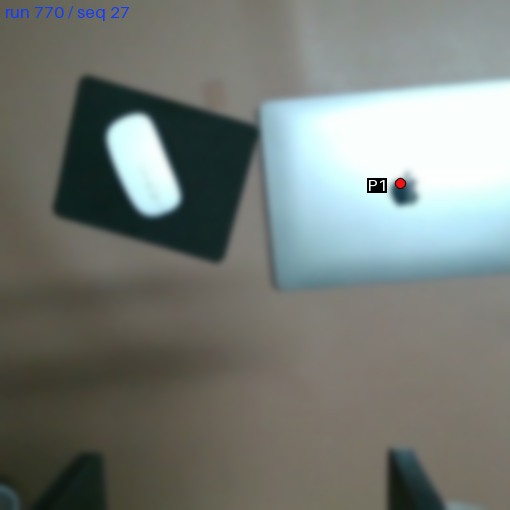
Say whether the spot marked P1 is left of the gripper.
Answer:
no
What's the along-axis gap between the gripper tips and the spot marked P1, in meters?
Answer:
0.384 m
